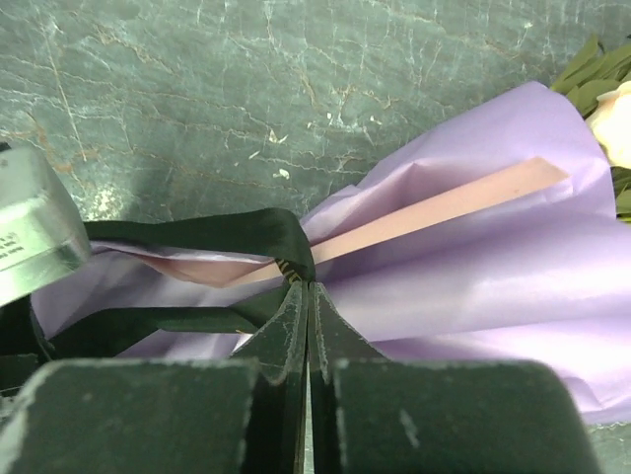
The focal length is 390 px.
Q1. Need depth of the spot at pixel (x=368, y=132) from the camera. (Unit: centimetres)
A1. It's about 27.3 cm away.

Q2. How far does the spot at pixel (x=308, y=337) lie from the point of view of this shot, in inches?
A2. About 3.9 in.

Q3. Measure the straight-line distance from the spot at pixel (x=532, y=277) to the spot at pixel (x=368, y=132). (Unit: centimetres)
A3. I get 15.2 cm.

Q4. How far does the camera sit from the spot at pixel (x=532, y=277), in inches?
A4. The spot at pixel (x=532, y=277) sits about 6.5 in away.

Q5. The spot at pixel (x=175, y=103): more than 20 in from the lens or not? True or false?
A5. false

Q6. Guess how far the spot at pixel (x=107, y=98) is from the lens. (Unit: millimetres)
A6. Approximately 235 mm.

